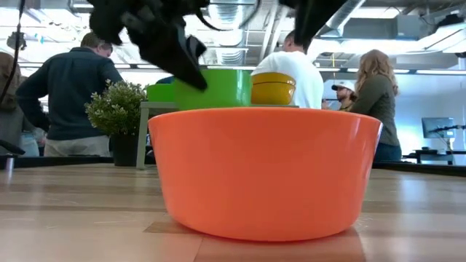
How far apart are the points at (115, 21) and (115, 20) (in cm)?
0.2
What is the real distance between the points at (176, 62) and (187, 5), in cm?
7.8
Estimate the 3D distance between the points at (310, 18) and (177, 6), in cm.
17.0
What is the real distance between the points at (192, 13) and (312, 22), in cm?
16.3
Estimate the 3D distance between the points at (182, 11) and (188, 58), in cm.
7.6
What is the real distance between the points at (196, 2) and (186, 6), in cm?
1.4
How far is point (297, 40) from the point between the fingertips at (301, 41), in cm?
1.1
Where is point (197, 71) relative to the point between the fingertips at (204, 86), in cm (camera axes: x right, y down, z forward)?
-0.8, -1.6, -0.9
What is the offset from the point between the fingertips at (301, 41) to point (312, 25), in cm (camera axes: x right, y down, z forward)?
0.8, -1.3, -2.2
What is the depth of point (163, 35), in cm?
26.5
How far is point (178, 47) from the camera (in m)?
0.278
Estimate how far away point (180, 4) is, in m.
0.292
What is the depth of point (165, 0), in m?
0.276
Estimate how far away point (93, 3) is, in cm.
33.2
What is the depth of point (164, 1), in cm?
27.8
